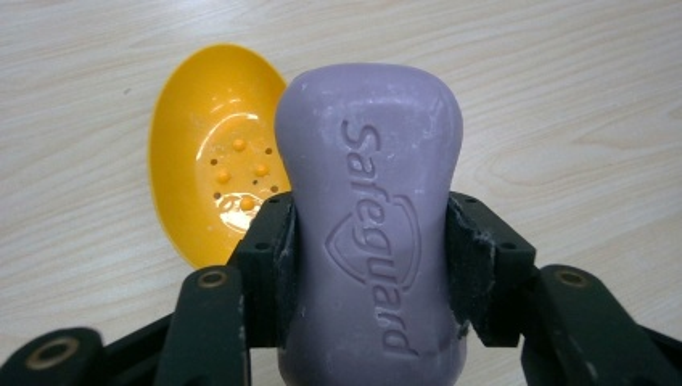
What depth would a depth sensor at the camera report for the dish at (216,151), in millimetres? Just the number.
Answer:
197
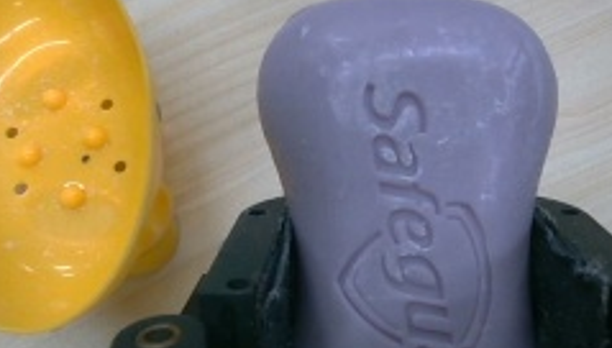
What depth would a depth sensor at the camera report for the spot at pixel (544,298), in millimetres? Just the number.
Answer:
81
